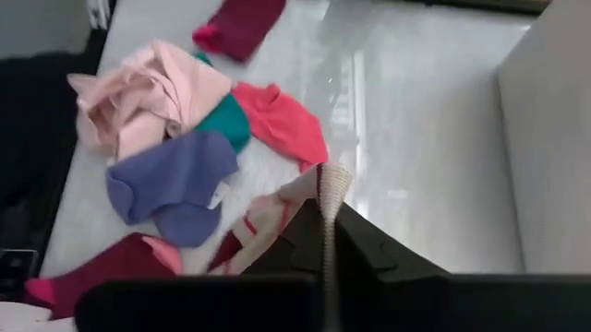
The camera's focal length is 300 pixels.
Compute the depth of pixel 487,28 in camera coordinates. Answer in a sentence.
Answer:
The distance between the lens and pixel 487,28 is 451 millimetres.
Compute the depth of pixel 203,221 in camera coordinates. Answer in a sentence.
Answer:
The distance between the lens and pixel 203,221 is 345 millimetres.
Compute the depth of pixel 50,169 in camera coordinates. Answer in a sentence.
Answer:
The distance between the lens and pixel 50,169 is 352 millimetres.
